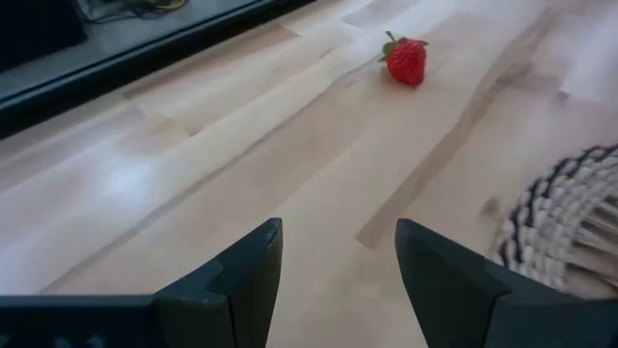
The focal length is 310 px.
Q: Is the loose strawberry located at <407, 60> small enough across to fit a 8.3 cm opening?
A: yes
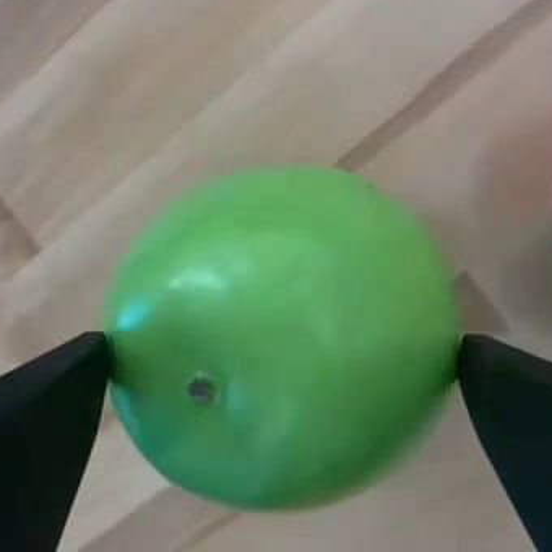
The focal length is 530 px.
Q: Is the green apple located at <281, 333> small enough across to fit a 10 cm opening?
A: yes
